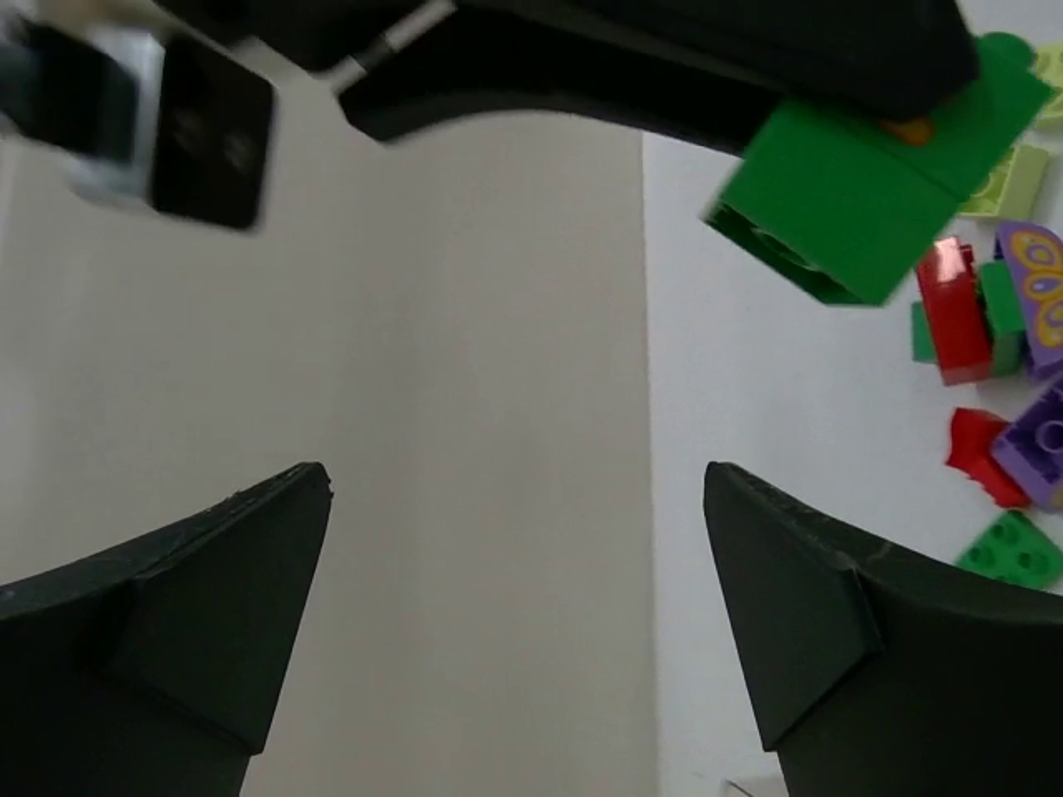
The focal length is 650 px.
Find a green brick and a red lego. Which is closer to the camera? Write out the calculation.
Green brick: pixel (1005, 319), depth ≈ 25.5 cm
Red lego: pixel (975, 427), depth ≈ 30.2 cm
Depths: 25.5 < 30.2
Closer to the camera: green brick
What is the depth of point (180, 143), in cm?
14.6
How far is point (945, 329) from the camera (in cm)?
29.4
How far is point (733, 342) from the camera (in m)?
0.51
